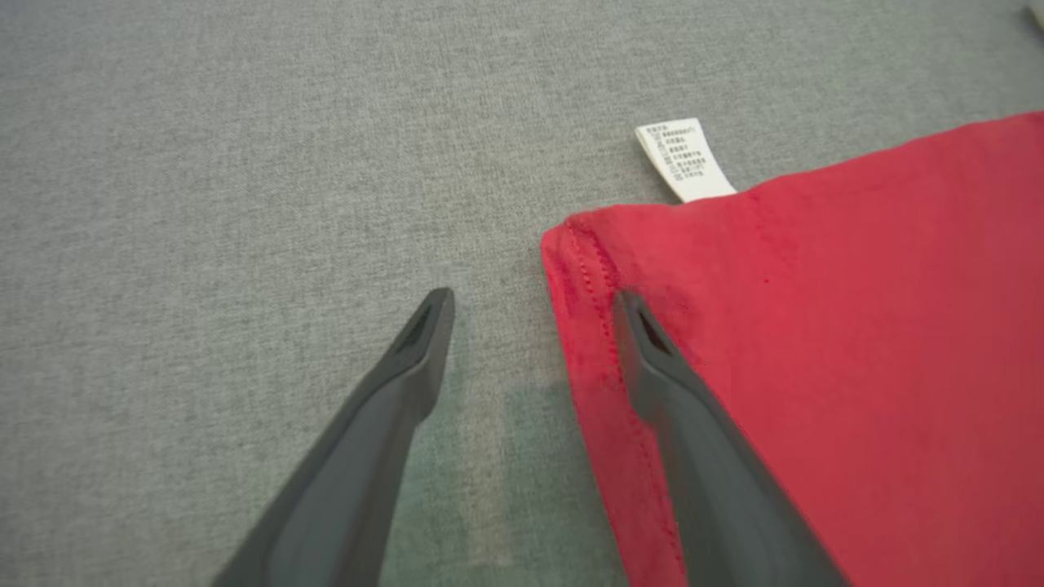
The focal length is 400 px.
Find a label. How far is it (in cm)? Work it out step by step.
Position in the image: (672, 139)
Endpoints: (664, 122), (704, 197)
Size in pixels = sqrt((704 - 664)^2 + (197 - 122)^2) = 85 px
Actual size: about 3.0 cm
Distance from the camera = focal length * actual size / size in pixels = 400 * 3.0 / 85 = 14.1 cm
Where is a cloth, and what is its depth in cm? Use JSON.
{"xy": [838, 286], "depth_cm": 12.1}
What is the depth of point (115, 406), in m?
0.107
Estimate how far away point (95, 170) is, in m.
0.131
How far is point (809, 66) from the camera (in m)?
0.156
